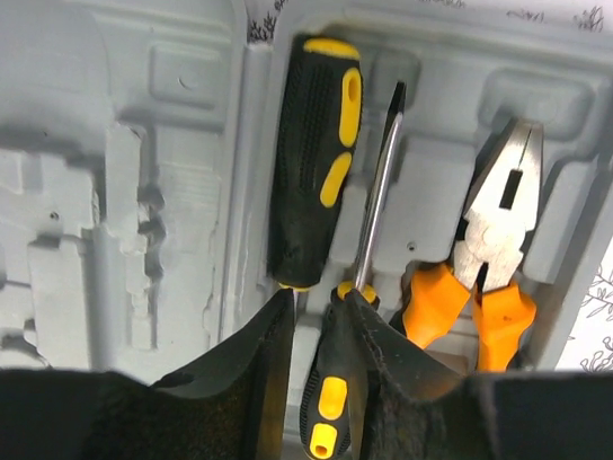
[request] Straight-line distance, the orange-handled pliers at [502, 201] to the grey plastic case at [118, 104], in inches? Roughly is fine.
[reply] 6 in.
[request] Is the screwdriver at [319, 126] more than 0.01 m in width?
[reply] Yes.
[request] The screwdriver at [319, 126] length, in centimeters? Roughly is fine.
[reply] 9 cm.
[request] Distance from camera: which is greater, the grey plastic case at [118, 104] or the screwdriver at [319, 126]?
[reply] The grey plastic case.
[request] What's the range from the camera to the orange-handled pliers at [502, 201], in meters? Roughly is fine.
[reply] 0.15 m.
